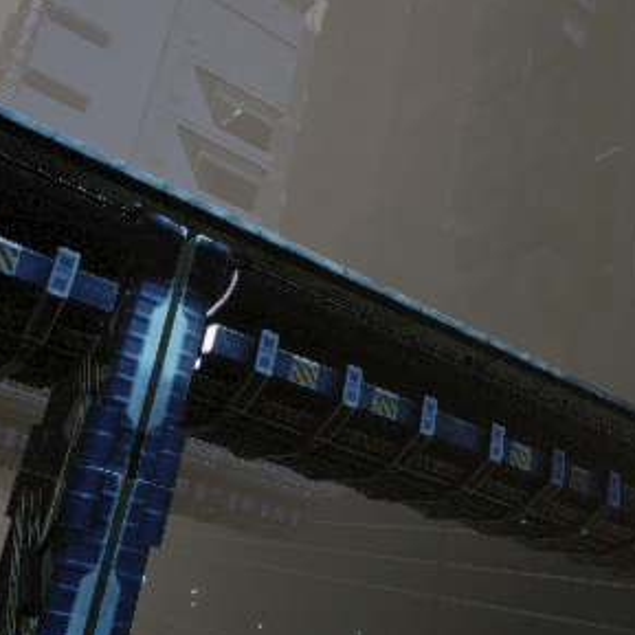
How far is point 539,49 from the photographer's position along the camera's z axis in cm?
4521

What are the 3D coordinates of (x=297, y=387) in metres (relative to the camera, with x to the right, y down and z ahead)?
(-0.31, 0.92, 9.04)

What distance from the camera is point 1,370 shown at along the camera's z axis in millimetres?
8189

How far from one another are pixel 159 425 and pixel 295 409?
206 cm

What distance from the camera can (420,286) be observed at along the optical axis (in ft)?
166

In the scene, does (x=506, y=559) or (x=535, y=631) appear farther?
(x=506, y=559)

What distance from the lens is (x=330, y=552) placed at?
2437 cm

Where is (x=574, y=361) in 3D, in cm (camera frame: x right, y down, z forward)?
(1277, 235, 3791)

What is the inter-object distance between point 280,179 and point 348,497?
44.6 m

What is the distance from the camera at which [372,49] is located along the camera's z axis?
70.6 m

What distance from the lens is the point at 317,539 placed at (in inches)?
998

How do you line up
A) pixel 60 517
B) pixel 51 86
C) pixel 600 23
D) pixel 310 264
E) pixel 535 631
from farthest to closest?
pixel 51 86
pixel 600 23
pixel 535 631
pixel 310 264
pixel 60 517

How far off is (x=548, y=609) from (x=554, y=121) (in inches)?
1246

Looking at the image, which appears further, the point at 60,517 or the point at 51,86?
the point at 51,86

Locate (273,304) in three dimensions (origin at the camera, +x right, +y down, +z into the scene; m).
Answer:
(-0.59, -0.15, 8.65)

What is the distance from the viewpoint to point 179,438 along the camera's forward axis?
767 cm

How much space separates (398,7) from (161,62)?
2613 centimetres

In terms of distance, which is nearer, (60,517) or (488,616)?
(60,517)

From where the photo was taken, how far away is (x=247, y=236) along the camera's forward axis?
27.5 feet

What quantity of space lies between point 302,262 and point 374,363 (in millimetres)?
1806

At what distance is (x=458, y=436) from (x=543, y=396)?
5.87ft

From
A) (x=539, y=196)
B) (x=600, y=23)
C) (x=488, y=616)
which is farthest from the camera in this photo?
(x=600, y=23)

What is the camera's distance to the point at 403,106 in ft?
206
